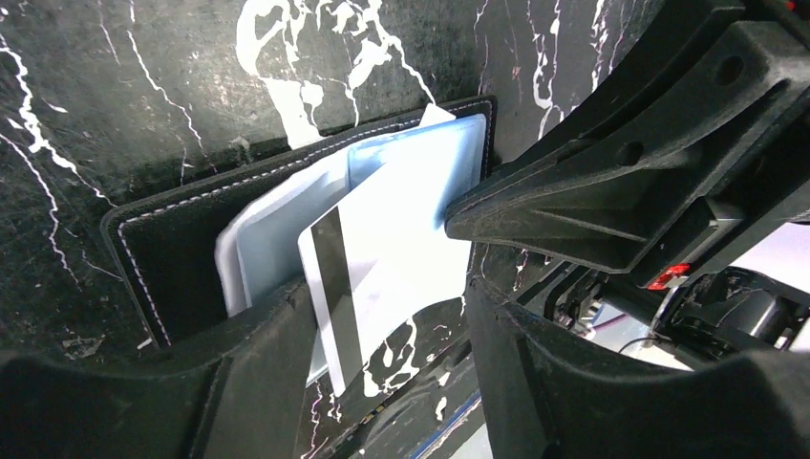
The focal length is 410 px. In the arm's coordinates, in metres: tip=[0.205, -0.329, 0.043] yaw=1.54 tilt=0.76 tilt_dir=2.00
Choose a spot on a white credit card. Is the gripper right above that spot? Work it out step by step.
White credit card: pixel (383, 260)
Spot straight below the gripper: (368, 265)
Error right in the picture ≈ 0.009 m
Error up in the picture ≈ -0.003 m
Picture right, in the arm's axes = (cos(yaw), sin(yaw)) = (cos(1.54), sin(1.54)) = (0.031, 1.000)
Picture up, in the arm's axes = (-sin(yaw), cos(yaw)) = (-1.000, 0.031)
Move = error right × picture right + error up × picture up = 0.009 × (0.031, 1.000) + (-0.003) × (-1.000, 0.031) = (0.003, 0.009) m
Goal = tip + move = (0.205, -0.329) + (0.003, 0.009) = (0.208, -0.320) m
Distance to move = √(0.003² + 0.009²) = 0.009 m
Lined up (within 0.02 m)? 0.009 < 0.02, so yes
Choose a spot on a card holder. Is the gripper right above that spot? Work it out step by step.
Card holder: pixel (161, 229)
Spot straight below the gripper: (368, 265)
Error right in the picture ≈ -0.060 m
Error up in the picture ≈ 0.032 m
Picture right, in the arm's axes = (cos(yaw), sin(yaw)) = (cos(1.54), sin(1.54)) = (0.031, 1.000)
Picture up, in the arm's axes = (-sin(yaw), cos(yaw)) = (-1.000, 0.031)
Move = error right × picture right + error up × picture up = -0.060 × (0.031, 1.000) + 0.032 × (-1.000, 0.031) = (-0.034, -0.059) m
Goal = tip + move = (0.205, -0.329) + (-0.034, -0.059) = (0.171, -0.388) m
Distance to move = √((-0.034)² + (-0.059)²) = 0.068 m
Lined up (within 0.02 m)? 0.068 ≥ 0.02, so no
